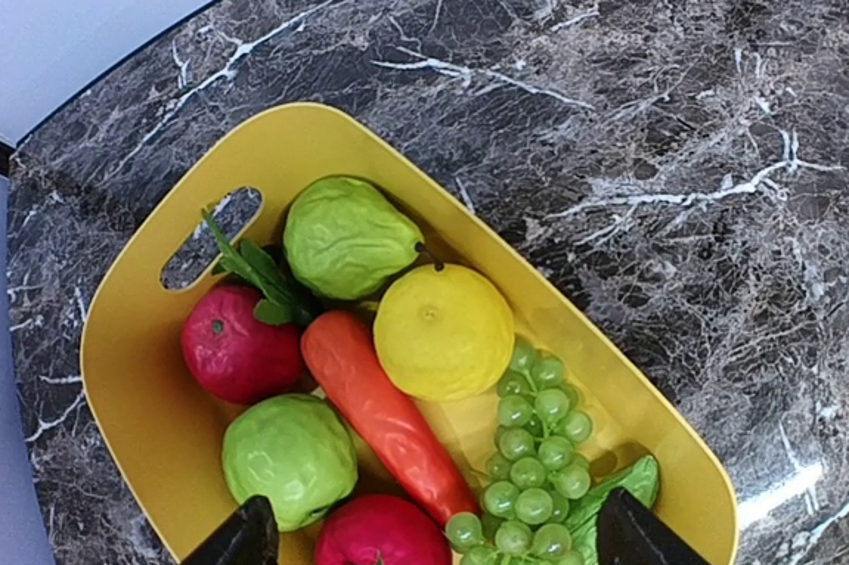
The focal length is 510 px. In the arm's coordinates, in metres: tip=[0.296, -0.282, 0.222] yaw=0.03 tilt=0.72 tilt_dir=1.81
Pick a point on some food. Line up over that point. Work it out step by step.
Food: pixel (423, 328)
Where the gripper would land: (495, 442)
Error right in the picture: about -0.030 m
Error up in the picture: about 0.059 m
Picture right, in the arm's axes = (cos(yaw), sin(yaw)) = (cos(0.03), sin(0.03)) = (1.000, 0.030)
Picture up, in the arm's axes = (-sin(yaw), cos(yaw)) = (-0.030, 1.000)
Move = error right * picture right + error up * picture up = -0.030 * (1.000, 0.030) + 0.059 * (-0.030, 1.000) = (-0.032, 0.058) m
New position = tip + move = (0.296, -0.282) + (-0.032, 0.058) = (0.264, -0.224) m
Distance to move = sqrt((-0.032)^2 + 0.058^2) = 0.066 m
Lined up before moving (within 0.02 m)? 0.066 >= 0.02, so no
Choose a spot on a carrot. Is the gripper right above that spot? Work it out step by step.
Carrot: pixel (384, 416)
Where the gripper would land: (495, 442)
Error right in the picture: about -0.060 m
Error up in the picture: about 0.015 m
Picture right, in the arm's axes = (cos(yaw), sin(yaw)) = (cos(0.03), sin(0.03)) = (1.000, 0.030)
Picture up, in the arm's axes = (-sin(yaw), cos(yaw)) = (-0.030, 1.000)
Move = error right * picture right + error up * picture up = -0.060 * (1.000, 0.030) + 0.015 * (-0.030, 1.000) = (-0.060, 0.013) m
New position = tip + move = (0.296, -0.282) + (-0.060, 0.013) = (0.236, -0.269) m
Distance to move = sqrt((-0.060)^2 + 0.013^2) = 0.061 m
Lined up (within 0.02 m)? 0.061 >= 0.02, so no
